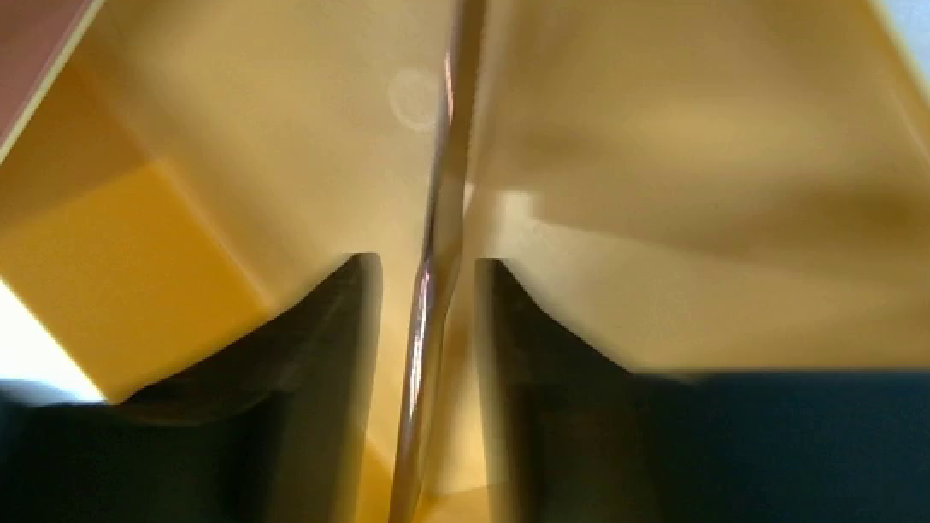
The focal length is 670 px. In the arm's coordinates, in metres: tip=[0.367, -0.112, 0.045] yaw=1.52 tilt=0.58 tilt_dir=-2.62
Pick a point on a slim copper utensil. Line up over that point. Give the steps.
Slim copper utensil: at (443, 219)
Spot straight below the gripper: (466, 219)
Gap right in the image ≈ -0.007 m
Gap up in the image ≈ 0.000 m
Image right, in the arm's axes = (cos(yaw), sin(yaw)) = (cos(1.52), sin(1.52)) = (0.051, 0.999)
Image up, in the arm's axes = (-sin(yaw), cos(yaw)) = (-0.999, 0.051)
Move = gap right × image right + gap up × image up = -0.007 × (0.051, 0.999) + 0.000 × (-0.999, 0.051) = (0.000, -0.007) m
New position = tip + move = (0.367, -0.112) + (0.000, -0.007) = (0.367, -0.119) m
Distance to move = √(0.000² + (-0.007)²) = 0.007 m
Already lined up (within 0.02 m)? 0.007 < 0.02, so yes
